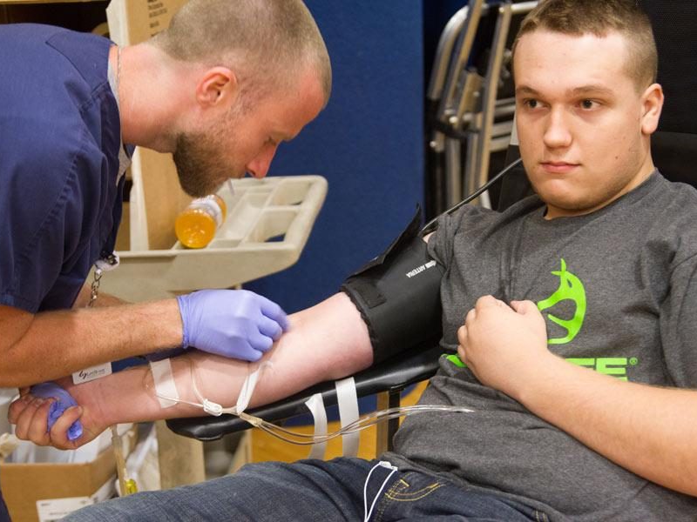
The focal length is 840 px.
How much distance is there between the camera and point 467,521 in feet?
3.57

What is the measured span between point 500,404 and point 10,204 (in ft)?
2.36

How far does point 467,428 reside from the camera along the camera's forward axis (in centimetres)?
122

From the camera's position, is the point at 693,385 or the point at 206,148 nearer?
the point at 693,385

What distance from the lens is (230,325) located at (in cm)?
128

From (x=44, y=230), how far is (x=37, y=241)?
2cm

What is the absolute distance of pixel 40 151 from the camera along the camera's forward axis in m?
1.04

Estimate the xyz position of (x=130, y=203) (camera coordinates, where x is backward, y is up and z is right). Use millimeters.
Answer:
(-1776, 123, -462)

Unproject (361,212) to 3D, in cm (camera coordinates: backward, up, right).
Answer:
(-266, 15, 4)

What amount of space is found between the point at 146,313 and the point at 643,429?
716 mm

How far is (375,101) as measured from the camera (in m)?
2.56

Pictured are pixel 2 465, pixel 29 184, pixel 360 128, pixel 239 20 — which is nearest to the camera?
pixel 29 184

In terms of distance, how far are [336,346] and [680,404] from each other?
529 millimetres

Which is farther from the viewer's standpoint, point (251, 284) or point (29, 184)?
point (251, 284)

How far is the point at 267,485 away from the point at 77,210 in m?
0.49

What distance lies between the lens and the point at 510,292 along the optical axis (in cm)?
132

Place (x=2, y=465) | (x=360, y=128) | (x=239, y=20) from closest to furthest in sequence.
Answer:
1. (x=239, y=20)
2. (x=2, y=465)
3. (x=360, y=128)

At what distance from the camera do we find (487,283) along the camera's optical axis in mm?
1345

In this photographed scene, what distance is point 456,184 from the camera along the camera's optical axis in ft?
9.53

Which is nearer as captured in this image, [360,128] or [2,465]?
[2,465]

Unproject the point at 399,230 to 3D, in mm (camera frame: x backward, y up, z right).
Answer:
(-2671, 96, 162)

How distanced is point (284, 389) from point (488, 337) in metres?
0.34

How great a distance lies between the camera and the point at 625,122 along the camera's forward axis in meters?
1.25
